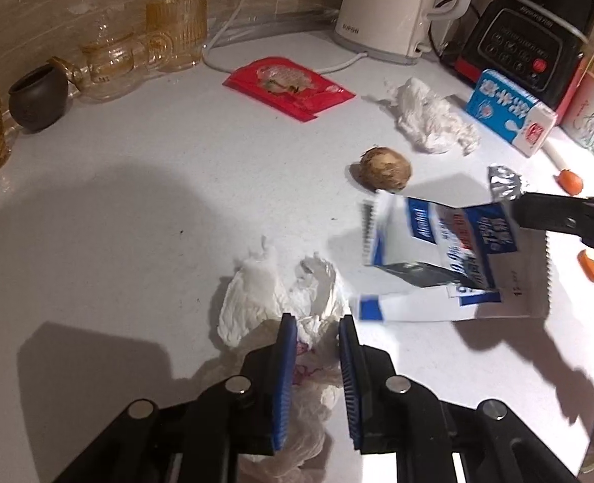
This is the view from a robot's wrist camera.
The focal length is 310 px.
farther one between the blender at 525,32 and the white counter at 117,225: The blender.
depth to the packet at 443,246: 6.8 inches.
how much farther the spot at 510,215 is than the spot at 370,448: 3.4 inches.
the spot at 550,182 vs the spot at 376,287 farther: The spot at 550,182.
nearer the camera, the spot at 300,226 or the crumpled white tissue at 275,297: The crumpled white tissue at 275,297.
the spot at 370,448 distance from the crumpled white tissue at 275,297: 3.7 inches.
